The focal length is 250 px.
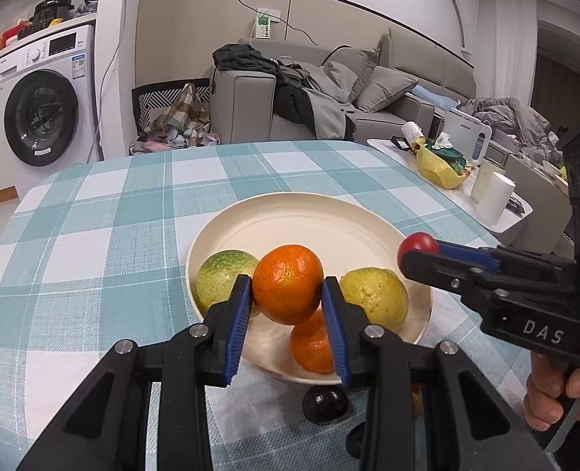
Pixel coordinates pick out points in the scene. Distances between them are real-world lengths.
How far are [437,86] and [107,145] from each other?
313.8 centimetres

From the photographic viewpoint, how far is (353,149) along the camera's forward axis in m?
0.573

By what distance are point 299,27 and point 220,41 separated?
0.652 m

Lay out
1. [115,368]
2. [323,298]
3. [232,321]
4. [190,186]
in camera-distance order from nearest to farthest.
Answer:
1. [115,368]
2. [232,321]
3. [323,298]
4. [190,186]

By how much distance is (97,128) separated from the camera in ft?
3.398

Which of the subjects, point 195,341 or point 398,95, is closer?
point 195,341

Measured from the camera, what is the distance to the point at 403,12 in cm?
166.3

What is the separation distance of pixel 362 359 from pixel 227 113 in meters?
1.350

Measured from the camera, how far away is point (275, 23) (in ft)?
4.756

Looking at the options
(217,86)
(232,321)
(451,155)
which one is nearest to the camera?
(232,321)

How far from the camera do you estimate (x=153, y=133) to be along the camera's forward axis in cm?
163.0

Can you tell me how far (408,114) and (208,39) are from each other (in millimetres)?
1613

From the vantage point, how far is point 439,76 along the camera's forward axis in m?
2.098

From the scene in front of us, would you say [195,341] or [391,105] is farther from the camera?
[391,105]

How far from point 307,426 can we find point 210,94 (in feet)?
6.380

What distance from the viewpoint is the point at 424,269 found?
5.48 inches

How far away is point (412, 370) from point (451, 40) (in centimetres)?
383.7

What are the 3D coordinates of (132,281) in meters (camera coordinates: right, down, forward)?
(-0.153, 0.048, 0.211)

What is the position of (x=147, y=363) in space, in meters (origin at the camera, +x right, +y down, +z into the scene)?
(-0.046, 0.043, 0.066)

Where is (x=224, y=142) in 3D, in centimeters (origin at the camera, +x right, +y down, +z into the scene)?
(-36.6, -51.5, 132.1)

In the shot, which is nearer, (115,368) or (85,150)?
(115,368)

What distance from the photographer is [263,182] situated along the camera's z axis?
386mm

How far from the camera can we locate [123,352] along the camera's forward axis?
0.202ft
